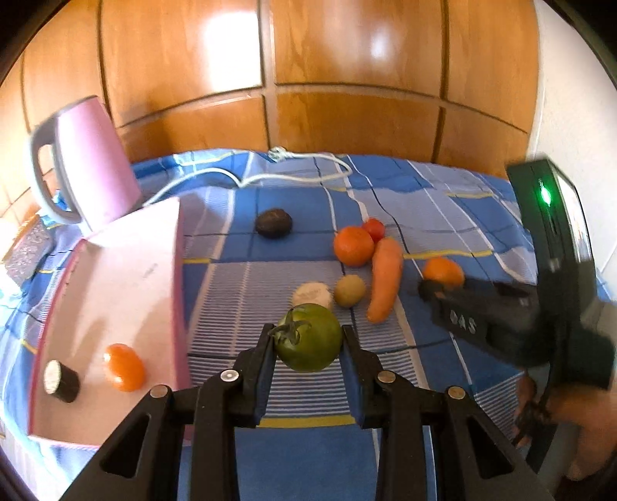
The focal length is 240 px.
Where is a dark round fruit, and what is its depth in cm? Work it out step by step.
Pixel: (273, 223)
Opposite edges: (255, 223), (292, 223)
Apparent size = 292 − 255 = 37 px
Actual size ≈ 4.2 cm
Distance from the camera = focal length × actual size / apparent size = 240 × 4.2 / 37 = 27.2 cm
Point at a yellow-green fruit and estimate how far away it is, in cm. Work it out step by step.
Pixel: (350, 289)
Opposite edges: (338, 280), (359, 301)
Apparent size = √((359 − 338)² + (301 − 280)²) = 30 px
Actual size ≈ 2.4 cm
Distance from the camera = focal length × actual size / apparent size = 240 × 2.4 / 30 = 19.2 cm
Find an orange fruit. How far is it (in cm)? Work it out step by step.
Pixel: (354, 246)
Opposite edges: (333, 246), (374, 246)
Apparent size = 374 − 333 = 41 px
Actual size ≈ 3.9 cm
Distance from the camera = focal length × actual size / apparent size = 240 × 3.9 / 41 = 22.8 cm
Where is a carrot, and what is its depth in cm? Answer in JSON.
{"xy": [388, 253], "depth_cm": 20.8}
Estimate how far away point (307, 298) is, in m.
0.173
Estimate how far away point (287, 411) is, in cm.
13.2
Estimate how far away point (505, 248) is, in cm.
24.6
